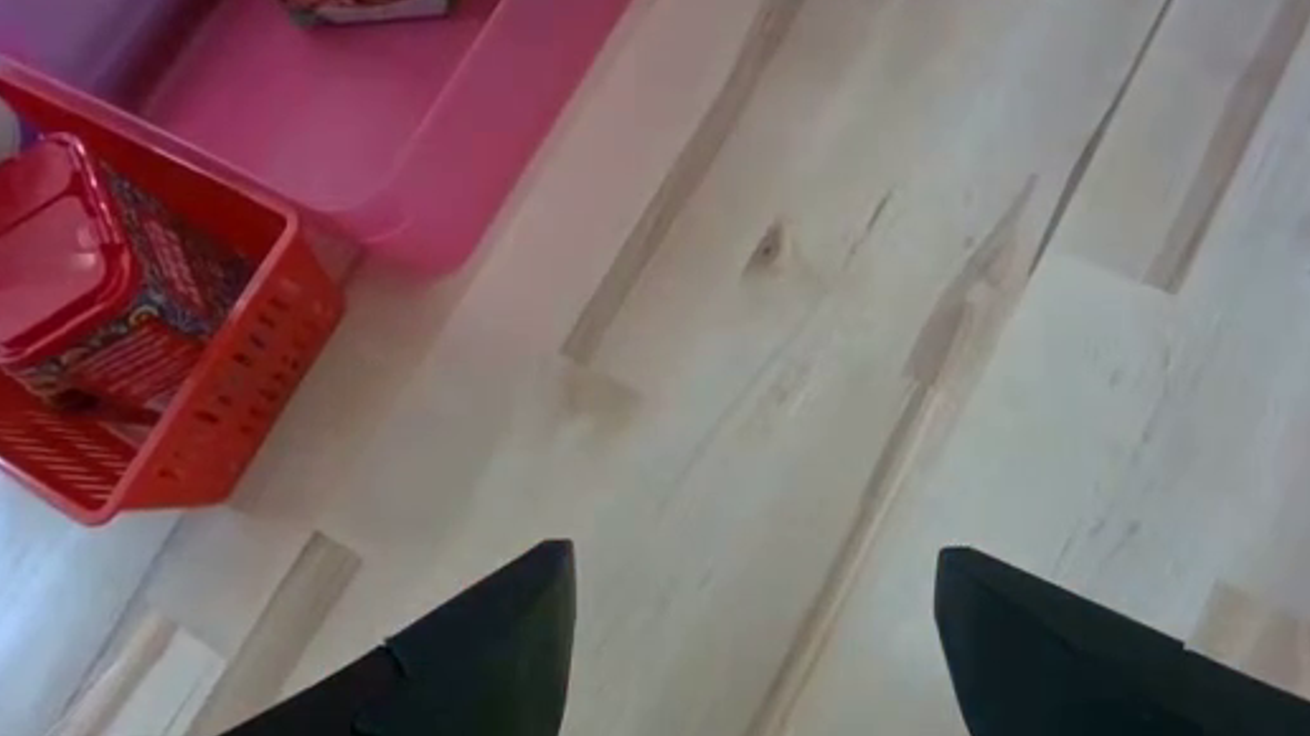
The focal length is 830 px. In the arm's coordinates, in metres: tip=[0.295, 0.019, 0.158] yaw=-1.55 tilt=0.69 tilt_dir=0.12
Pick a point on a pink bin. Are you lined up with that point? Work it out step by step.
Pink bin: at (384, 120)
Going straight down, the gripper lands at: (761, 658)
Error right in the image ~ -0.143 m
Error up in the image ~ 0.210 m
Image right, in the arm's axes = (cos(yaw), sin(yaw)) = (cos(-1.55), sin(-1.55)) = (0.021, -1.000)
Image up, in the arm's axes = (-sin(yaw), cos(yaw)) = (1.000, 0.021)
Move = error right * image right + error up * image up = -0.143 * (0.021, -1.000) + 0.210 * (1.000, 0.021) = (0.207, 0.147) m
Goal = tip + move = (0.295, 0.019) + (0.207, 0.147) = (0.502, 0.166) m
Distance to move = sqrt(0.207**2 + 0.147**2) = 0.254 m
Lined up (within 0.02 m)? 0.254 >= 0.02, so no
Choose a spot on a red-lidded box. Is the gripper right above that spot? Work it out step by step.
Red-lidded box: at (102, 285)
Going straight down, the gripper lands at: (761, 658)
Error right in the image ~ -0.178 m
Error up in the image ~ 0.097 m
Image right, in the arm's axes = (cos(yaw), sin(yaw)) = (cos(-1.55), sin(-1.55)) = (0.021, -1.000)
Image up, in the arm's axes = (-sin(yaw), cos(yaw)) = (1.000, 0.021)
Move = error right * image right + error up * image up = -0.178 * (0.021, -1.000) + 0.097 * (1.000, 0.021) = (0.093, 0.180) m
Goal = tip + move = (0.295, 0.019) + (0.093, 0.180) = (0.388, 0.199) m
Distance to move = sqrt(0.093**2 + 0.180**2) = 0.203 m
Lined up (within 0.02 m)? 0.203 >= 0.02, so no
